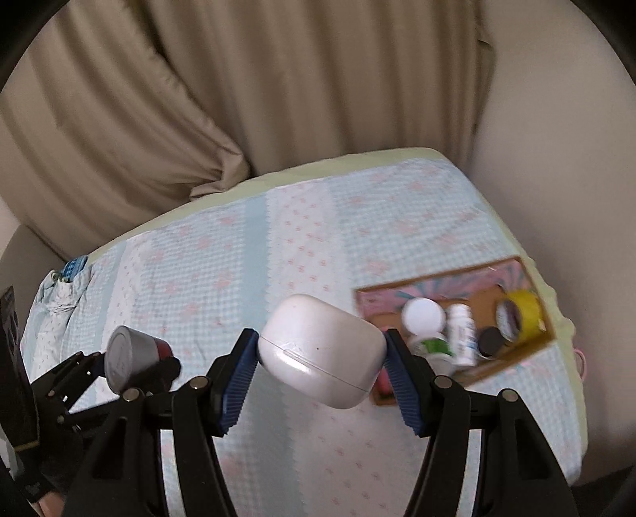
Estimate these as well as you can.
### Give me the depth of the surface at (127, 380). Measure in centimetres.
Around 9.3 centimetres.

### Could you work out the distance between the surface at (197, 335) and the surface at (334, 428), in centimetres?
My estimate is 34.1 centimetres.

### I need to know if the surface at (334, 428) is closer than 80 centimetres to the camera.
Yes.

